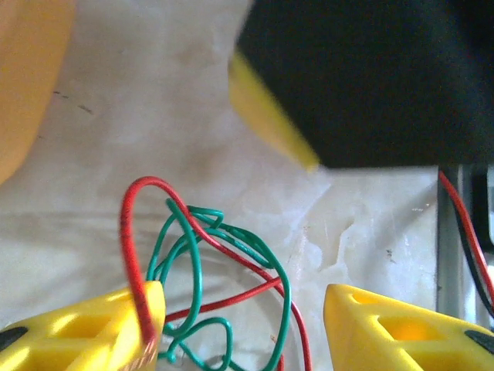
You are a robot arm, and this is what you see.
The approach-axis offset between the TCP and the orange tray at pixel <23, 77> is 3.4 in.
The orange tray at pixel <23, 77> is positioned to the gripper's left.
